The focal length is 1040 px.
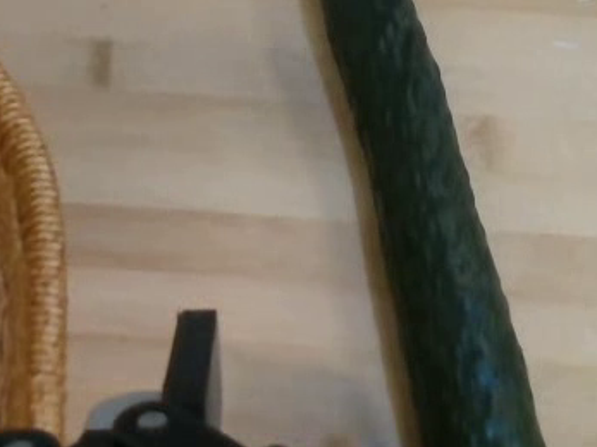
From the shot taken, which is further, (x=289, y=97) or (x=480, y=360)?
(x=289, y=97)

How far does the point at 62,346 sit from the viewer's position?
0.29 m

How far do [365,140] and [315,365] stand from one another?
0.08 m

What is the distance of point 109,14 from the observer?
41.5cm

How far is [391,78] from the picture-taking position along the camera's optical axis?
37.8 cm

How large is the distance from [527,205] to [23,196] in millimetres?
194

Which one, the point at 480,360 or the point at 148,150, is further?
the point at 148,150

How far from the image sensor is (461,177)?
36.8cm

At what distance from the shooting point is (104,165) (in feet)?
1.29

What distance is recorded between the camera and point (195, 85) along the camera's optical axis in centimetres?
40.8

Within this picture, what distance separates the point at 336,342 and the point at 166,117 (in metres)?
0.11

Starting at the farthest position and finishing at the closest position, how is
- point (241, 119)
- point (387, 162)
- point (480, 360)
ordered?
1. point (241, 119)
2. point (387, 162)
3. point (480, 360)

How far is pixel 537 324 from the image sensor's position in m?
0.39

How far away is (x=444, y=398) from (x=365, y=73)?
121 mm

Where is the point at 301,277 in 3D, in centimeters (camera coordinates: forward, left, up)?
(38.6, -0.1, -2.0)

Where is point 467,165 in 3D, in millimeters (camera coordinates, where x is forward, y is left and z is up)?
(408, -65, 23)

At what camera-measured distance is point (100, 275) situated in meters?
0.38

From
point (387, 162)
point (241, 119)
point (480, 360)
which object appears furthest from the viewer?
point (241, 119)

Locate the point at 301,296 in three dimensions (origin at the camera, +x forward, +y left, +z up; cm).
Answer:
(38.4, -0.1, -2.7)

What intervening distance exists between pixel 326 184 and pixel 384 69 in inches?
1.99

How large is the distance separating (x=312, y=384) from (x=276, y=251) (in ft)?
0.17

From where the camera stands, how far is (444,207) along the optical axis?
1.178 ft
